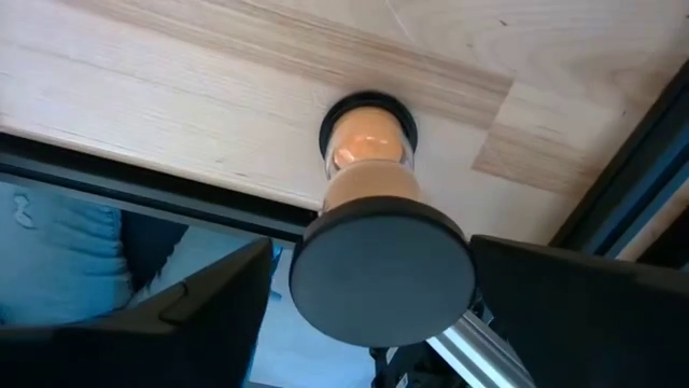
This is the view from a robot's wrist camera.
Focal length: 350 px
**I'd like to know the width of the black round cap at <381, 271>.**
1.7 inches.

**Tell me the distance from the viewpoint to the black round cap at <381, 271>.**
3.2 inches.

